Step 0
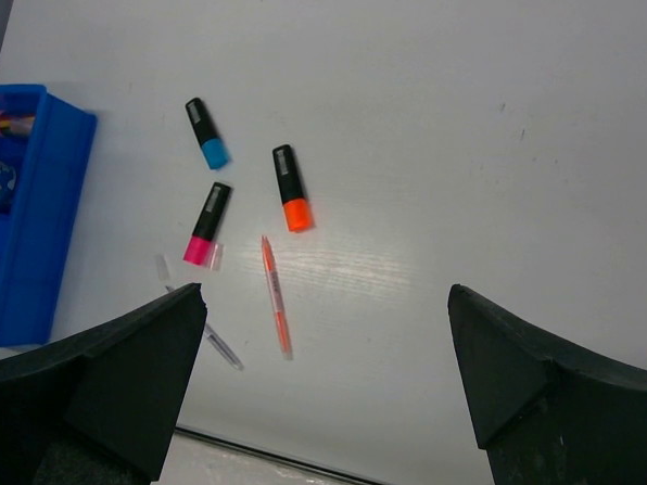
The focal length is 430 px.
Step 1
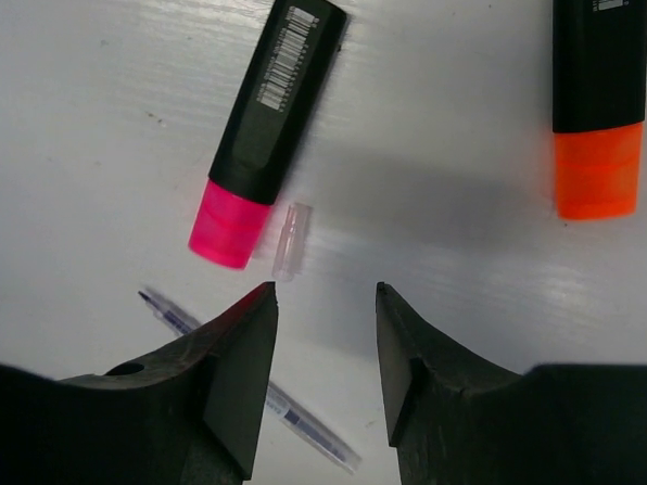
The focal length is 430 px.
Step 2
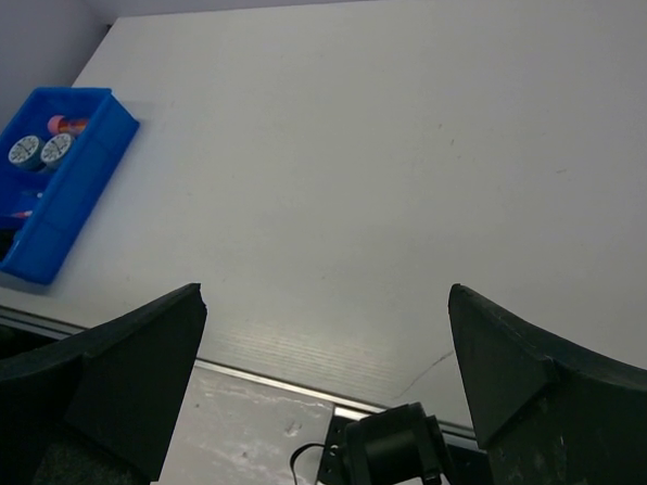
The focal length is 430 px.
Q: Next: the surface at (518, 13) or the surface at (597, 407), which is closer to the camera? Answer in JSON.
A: {"value": "surface at (597, 407)"}
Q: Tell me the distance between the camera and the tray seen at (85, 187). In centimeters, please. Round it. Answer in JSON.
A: {"value_cm": 73}
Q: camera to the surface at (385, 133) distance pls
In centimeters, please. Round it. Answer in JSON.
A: {"value_cm": 64}
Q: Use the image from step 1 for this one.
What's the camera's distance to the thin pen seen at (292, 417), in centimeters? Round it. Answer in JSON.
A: {"value_cm": 22}
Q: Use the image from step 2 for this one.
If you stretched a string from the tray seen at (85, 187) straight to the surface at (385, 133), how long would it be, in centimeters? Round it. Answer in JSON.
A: {"value_cm": 51}
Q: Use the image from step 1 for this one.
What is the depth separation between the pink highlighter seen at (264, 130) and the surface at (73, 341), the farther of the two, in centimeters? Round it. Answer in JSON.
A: {"value_cm": 8}
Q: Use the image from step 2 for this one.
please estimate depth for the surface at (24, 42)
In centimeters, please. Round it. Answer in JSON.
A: {"value_cm": 90}
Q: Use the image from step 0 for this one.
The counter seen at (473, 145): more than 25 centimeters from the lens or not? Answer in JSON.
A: {"value": true}
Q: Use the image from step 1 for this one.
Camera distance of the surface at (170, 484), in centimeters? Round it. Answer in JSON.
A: {"value_cm": 7}
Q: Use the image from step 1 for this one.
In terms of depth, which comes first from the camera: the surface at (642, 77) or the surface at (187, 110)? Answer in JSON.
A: {"value": "surface at (642, 77)"}
